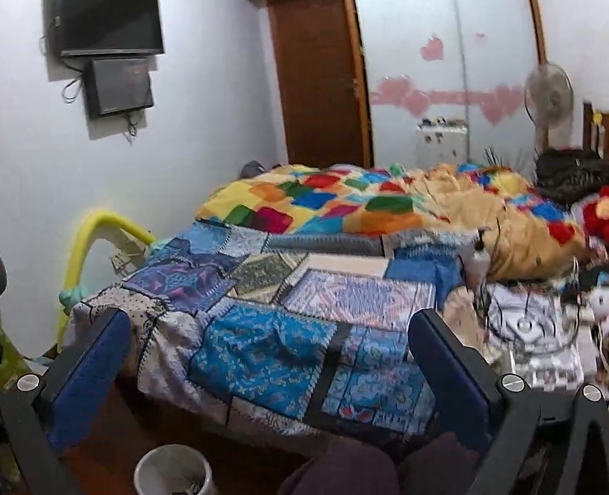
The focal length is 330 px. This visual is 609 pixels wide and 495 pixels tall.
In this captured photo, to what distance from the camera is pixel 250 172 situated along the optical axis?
2.599m

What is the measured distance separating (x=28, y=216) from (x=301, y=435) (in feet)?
4.170

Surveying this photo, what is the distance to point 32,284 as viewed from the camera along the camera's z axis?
1.014 metres

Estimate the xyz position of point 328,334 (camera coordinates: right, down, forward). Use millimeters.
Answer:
(49, 168, 621)

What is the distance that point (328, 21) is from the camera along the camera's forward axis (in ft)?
8.638

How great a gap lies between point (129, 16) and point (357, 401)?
1.872 meters

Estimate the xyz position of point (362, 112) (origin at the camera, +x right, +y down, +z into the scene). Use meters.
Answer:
(0.473, -1.037, 2.399)

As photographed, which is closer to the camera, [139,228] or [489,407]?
[489,407]

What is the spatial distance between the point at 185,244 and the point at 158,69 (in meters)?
1.272

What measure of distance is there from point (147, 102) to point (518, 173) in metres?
2.683

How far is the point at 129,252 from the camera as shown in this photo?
1.566 meters

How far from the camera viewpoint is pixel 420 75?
2147 millimetres

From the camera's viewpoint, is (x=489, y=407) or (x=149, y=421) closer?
(x=489, y=407)

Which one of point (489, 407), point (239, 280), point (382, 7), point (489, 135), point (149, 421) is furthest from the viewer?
point (489, 135)

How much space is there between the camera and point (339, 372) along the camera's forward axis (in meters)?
0.581

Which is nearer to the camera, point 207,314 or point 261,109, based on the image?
point 207,314

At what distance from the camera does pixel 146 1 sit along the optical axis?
1.286 metres

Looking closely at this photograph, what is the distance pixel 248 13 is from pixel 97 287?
278.2 cm

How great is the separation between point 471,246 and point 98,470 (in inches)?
49.82

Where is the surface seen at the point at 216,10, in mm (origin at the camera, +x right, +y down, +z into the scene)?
(-658, -1891, 2073)

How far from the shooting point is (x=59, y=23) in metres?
0.849

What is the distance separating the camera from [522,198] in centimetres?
109.4

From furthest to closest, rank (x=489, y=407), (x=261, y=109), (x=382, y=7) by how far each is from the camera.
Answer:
1. (x=261, y=109)
2. (x=382, y=7)
3. (x=489, y=407)
